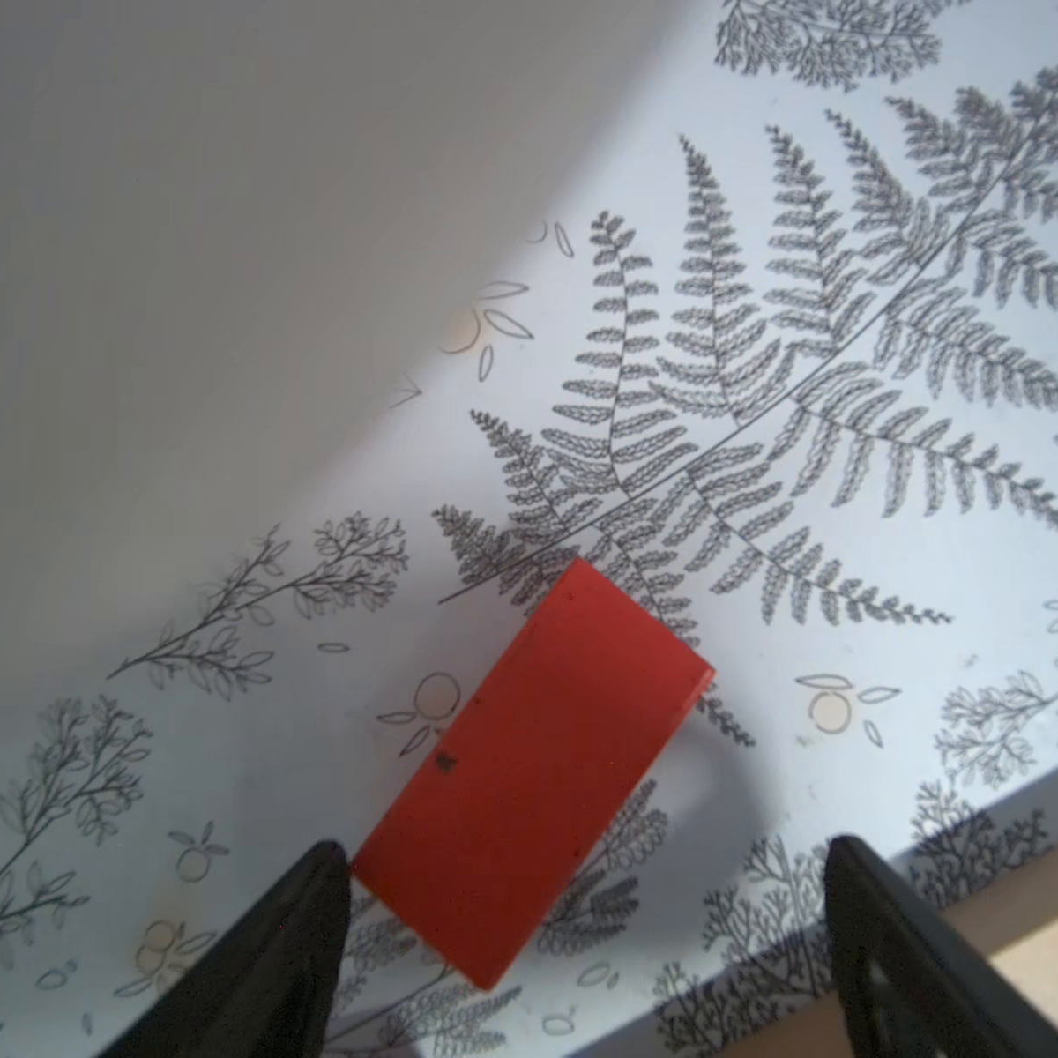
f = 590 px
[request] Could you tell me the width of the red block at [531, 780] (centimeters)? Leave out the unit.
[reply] 2.9
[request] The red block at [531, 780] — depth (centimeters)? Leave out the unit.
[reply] 9.6
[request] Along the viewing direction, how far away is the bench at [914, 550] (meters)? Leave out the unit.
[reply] 0.113
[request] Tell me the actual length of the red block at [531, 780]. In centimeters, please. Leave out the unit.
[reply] 6.1
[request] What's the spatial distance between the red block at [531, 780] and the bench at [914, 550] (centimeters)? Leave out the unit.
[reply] 8.1
